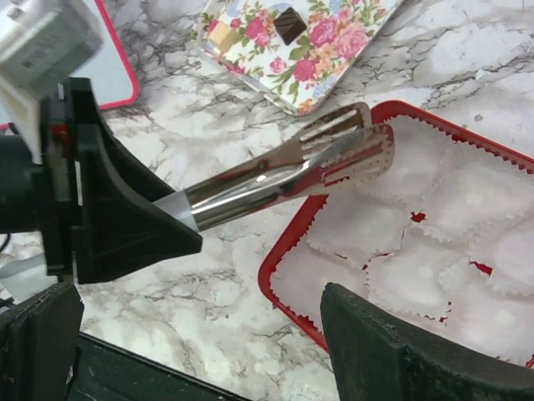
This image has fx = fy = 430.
Q: If the image were mistakenly rotated a full 360 degrees, which side of centre would the red box at pixel (390,109) land on, right or left?
A: right
Q: If the photo were rotated a quarter turn clockwise, would the red box at pixel (390,109) end up nearer the top or bottom?
A: bottom
Q: Which way should the gripper move sideways to bump into the dark square at pixel (290,25), left or right, from the camera's view?
A: right
